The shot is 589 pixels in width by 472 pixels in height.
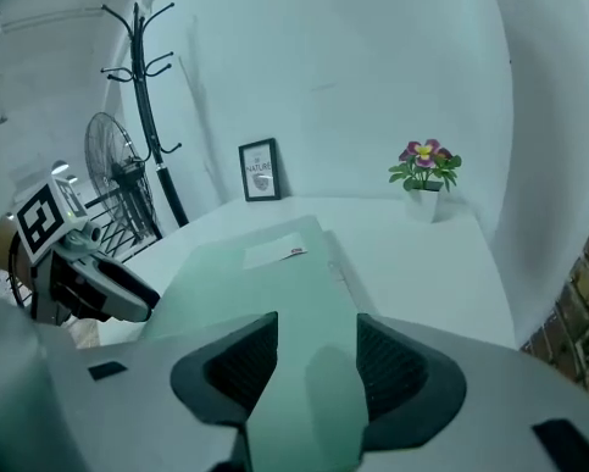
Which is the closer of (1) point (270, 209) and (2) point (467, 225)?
(2) point (467, 225)

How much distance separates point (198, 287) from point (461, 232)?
41.2 cm

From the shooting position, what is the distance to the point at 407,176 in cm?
28.4

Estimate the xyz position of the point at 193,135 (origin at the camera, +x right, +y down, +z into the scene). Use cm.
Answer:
(-50.3, -47.4, 78.1)

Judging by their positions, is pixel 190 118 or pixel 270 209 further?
pixel 190 118

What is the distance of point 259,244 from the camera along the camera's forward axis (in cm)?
29.0

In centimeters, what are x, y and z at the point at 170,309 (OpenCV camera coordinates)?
(-13.4, 7.9, 17.6)

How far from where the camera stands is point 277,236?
297 millimetres

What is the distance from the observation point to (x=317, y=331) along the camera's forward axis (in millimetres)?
148

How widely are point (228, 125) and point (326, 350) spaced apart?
30.16 inches

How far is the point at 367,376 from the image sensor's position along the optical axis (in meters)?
0.080

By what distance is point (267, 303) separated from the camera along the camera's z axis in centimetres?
16.1

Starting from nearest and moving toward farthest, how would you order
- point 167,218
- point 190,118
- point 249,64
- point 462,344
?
point 462,344
point 249,64
point 190,118
point 167,218

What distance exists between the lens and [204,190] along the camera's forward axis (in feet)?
3.064

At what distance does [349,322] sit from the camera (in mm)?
150

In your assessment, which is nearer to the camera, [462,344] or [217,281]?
[462,344]

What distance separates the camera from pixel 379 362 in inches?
2.79

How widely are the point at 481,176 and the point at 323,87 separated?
1.447ft

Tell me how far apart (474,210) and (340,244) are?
0.343 meters

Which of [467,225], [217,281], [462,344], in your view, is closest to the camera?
[462,344]

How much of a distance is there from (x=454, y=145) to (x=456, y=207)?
0.141 meters

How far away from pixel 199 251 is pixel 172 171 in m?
1.067

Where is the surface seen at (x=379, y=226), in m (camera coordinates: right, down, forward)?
(0.166, -0.018, 0.334)
